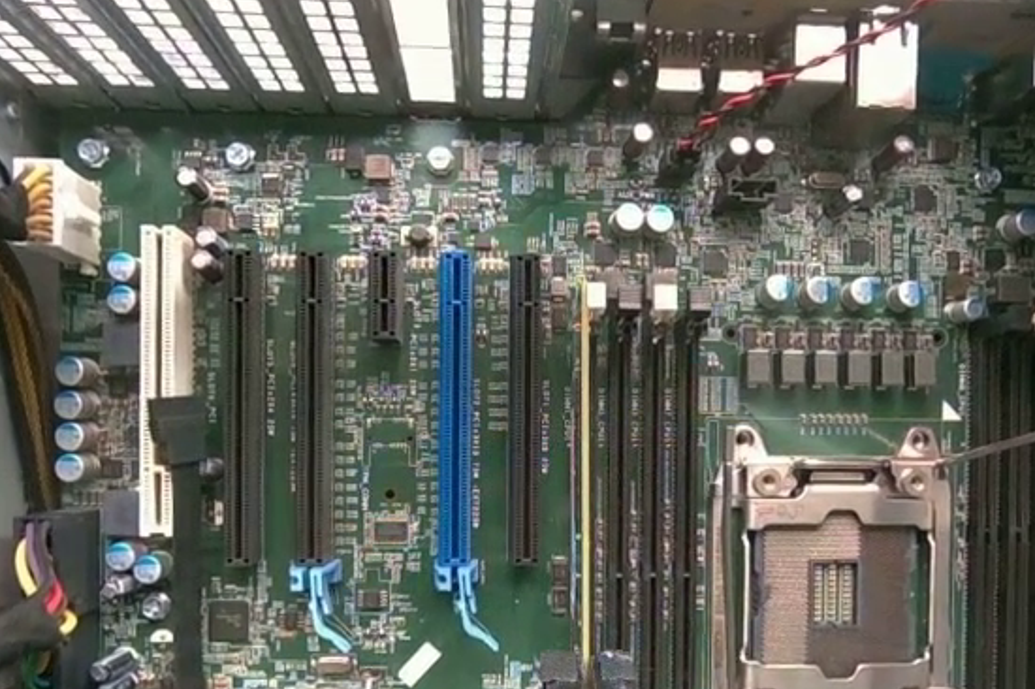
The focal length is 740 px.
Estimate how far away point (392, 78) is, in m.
0.20
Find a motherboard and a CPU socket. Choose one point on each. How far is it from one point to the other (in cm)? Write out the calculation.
Motherboard: pixel (548, 386), depth ≈ 22.3 cm
CPU socket: pixel (828, 546), depth ≈ 22.7 cm
Offset in the image plane ≈ 9.9 cm
Depth offset = 22.7 − 22.3 = 0.4 cm
Distance = √(offset in the image plane² + depth offset²) = √(9.9² + 0.4²) = 9.9 cm
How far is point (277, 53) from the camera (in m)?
0.18
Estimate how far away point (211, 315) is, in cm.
21.6
